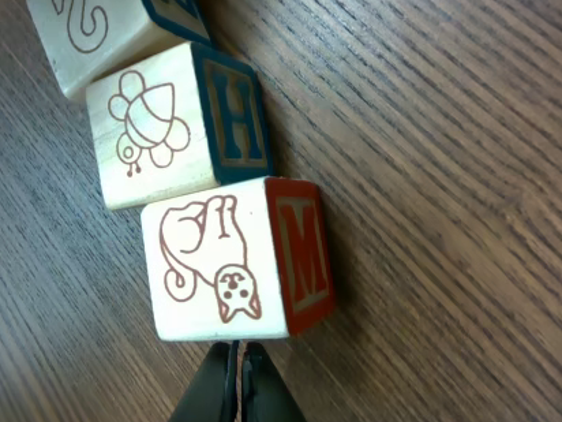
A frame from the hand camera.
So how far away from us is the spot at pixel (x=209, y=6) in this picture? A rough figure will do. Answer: Depth: 115 millimetres.
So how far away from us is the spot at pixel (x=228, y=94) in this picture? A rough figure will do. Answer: Depth: 97 millimetres.
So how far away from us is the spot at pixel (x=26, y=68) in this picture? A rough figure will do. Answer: Depth: 145 millimetres.
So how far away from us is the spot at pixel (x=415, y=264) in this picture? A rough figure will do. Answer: Depth: 101 millimetres.
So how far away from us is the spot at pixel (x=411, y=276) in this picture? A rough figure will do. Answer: Depth: 101 millimetres.
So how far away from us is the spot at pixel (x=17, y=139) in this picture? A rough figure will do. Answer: Depth: 150 millimetres.
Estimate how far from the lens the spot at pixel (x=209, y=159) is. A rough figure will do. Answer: 86 millimetres.
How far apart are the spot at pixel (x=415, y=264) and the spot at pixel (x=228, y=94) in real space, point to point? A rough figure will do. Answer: My estimate is 56 millimetres.
